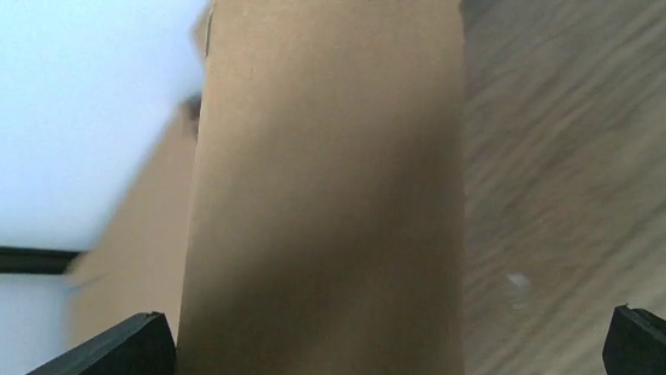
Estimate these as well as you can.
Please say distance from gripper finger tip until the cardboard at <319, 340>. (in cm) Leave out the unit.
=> 1.4
